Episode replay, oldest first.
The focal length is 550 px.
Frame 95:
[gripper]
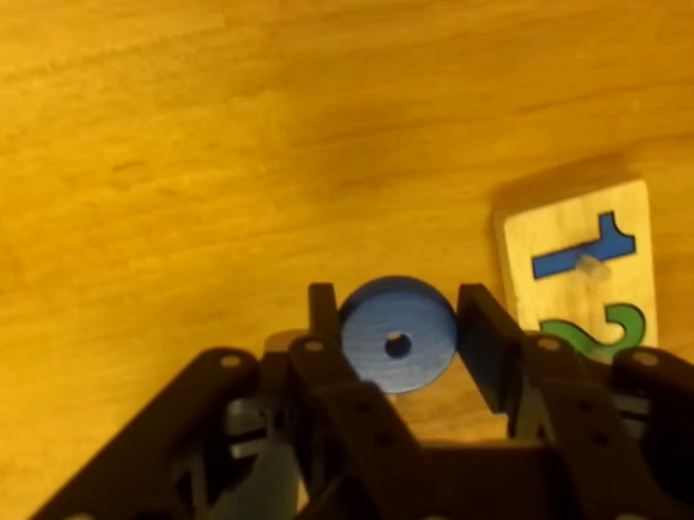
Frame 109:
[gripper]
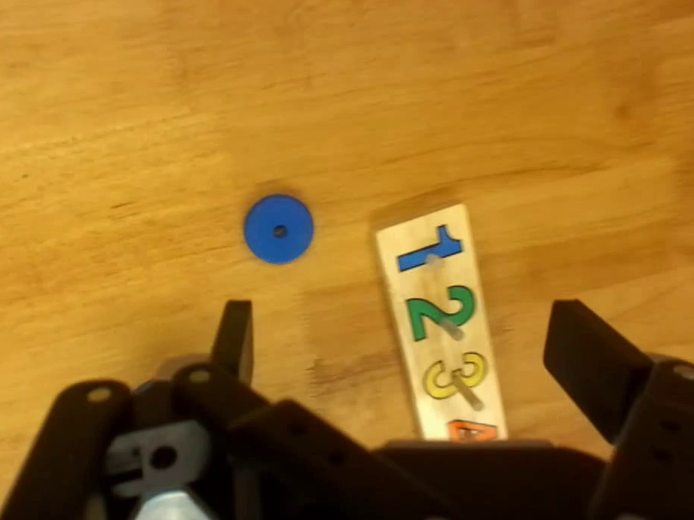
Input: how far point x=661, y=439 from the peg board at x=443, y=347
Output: About 244 millimeters, straight-line.
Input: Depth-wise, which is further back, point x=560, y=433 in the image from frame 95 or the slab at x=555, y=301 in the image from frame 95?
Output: The slab at x=555, y=301 in the image from frame 95, it's more distant.
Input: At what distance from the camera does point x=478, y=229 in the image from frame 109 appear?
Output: The camera is 328 millimeters from point x=478, y=229 in the image from frame 109.
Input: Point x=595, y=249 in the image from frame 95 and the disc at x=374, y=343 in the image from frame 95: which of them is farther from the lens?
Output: Point x=595, y=249 in the image from frame 95 is the farther one.
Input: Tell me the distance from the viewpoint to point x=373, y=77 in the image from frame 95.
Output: Approximately 192 millimeters.
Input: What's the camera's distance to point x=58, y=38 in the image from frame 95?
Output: Estimated at 175 millimeters.
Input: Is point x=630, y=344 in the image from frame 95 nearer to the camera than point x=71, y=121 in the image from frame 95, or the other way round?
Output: Point x=71, y=121 in the image from frame 95 is the nearer one.
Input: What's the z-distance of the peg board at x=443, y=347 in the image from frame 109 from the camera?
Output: Roughly 335 millimeters.
